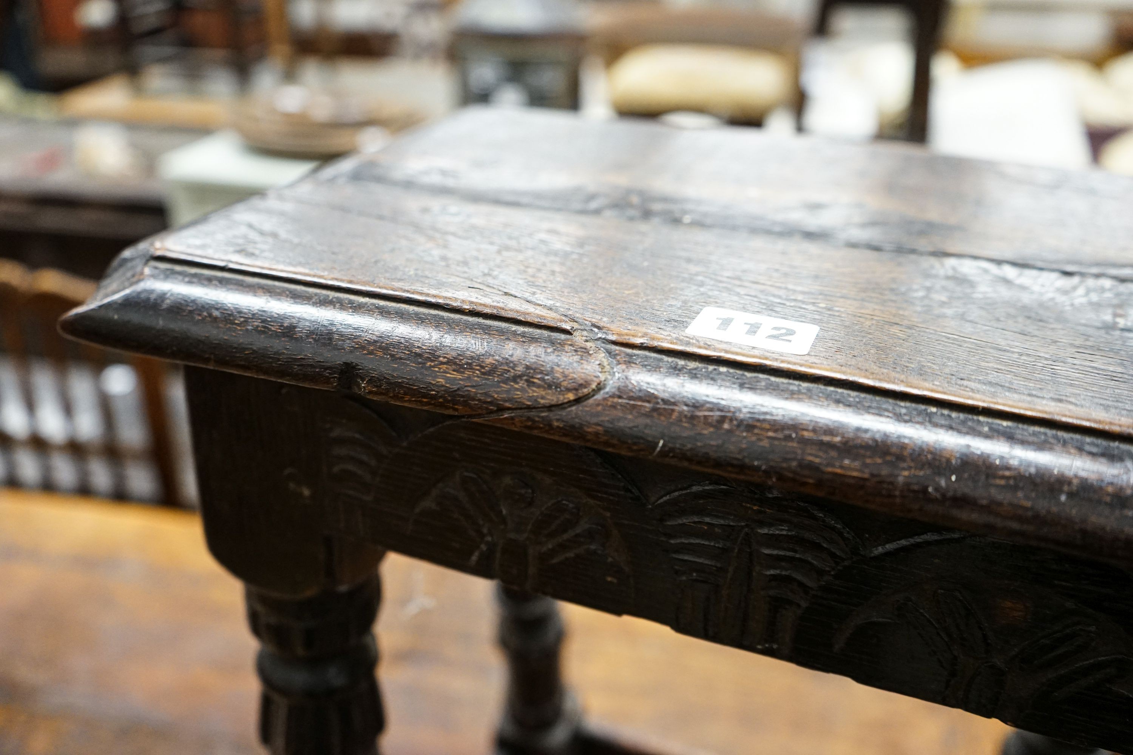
1. how long the white auction label is? Use m. A rough figure will do. Leave out the unit.
0.04
2. What is the depth value of the white auction label? Use m. A rough figure will do. Leave out the unit.
0.44
